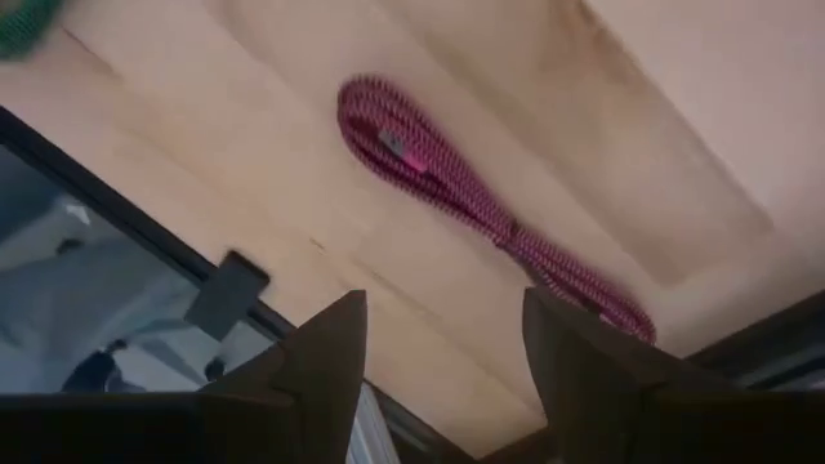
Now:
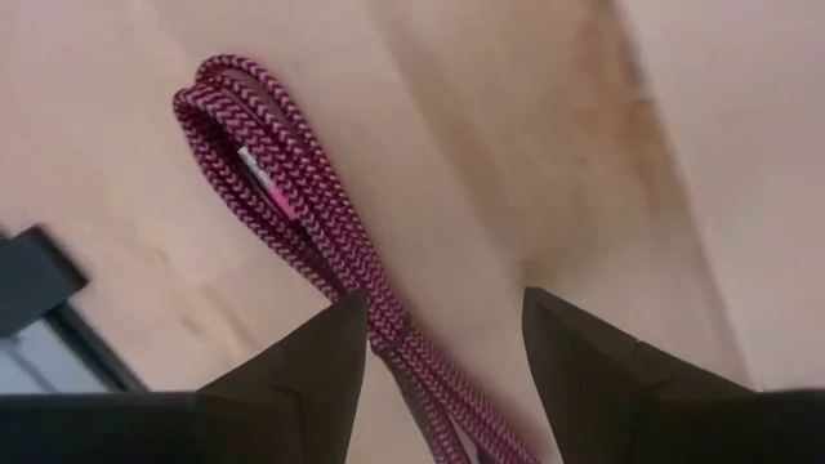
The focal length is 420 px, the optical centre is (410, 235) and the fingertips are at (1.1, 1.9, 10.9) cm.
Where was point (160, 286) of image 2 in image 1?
[317, 266]
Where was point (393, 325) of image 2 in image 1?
[506, 227]
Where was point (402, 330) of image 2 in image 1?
[513, 230]
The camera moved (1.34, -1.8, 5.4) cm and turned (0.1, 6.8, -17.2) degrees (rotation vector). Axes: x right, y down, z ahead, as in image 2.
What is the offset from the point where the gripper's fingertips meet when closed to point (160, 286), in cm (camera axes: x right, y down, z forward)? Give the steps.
Same point in image 1: (317, 266)
Lens distortion: small
Corrected for the turn = (317, 266) rotated by (-0.1, -6.8, 17.2) degrees = (258, 230)
Shift in x = 258 - 160 = 98 px
Pixels from centre = 258 - 410 = -152 px
Depth = (focal length * move right - pixels from centre * move ahead) / shift = (420 * 1.34 - (-152) * 5.4) / 98 = (562.8 - (-820.8)) / 98 = 1383.6 / 98 = 14.1 cm
Right of the camera = (x - centre x) * depth / focal length = (160 - 410) * 14.1 / 420 = -8.4 cm
Down from the camera = (y - centre y) * depth / focal length = (286 - 235) * 14.1 / 420 = 1.7 cm
From the fingertips = (right, down, depth) - fingertips = (-8.4, 1.7, 14.1) - (1.1, 1.9, 10.9) = (-9.5, -0.2, 3.2) cm
Between the fingers? no
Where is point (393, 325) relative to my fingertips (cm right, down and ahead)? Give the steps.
Same point in image 1: (506, 227)
Lens distortion: small
Corrected for the turn = (506, 227) rotated by (-0.1, -6.8, 17.2) degrees = (453, 249)
Shift in y = 249 - 325 = -76 px
Pixels from centre = 249 - 235 = 14 px
Depth = (focal length * move down - pixels from centre * move ahead) / shift = (420 * (-1.8) - 14 * 5.4) / (-76) = (-756 - 75.6) / (-76) = -831.6 / (-76) = 10.9 cm
Right of the camera = (x - centre x) * depth / focal length = (393 - 410) * 10.9 / 420 = -0.4 cm
Down from the camera = (y - centre y) * depth / focal length = (325 - 235) * 10.9 / 420 = 2.3 cm
From the fingertips = (right, down, depth) - fingertips = (-0.4, 2.3, 10.9) - (1.1, 1.9, 10.9) = (-1.5, 0.4, 0.0) cm
Between the fingers? yes
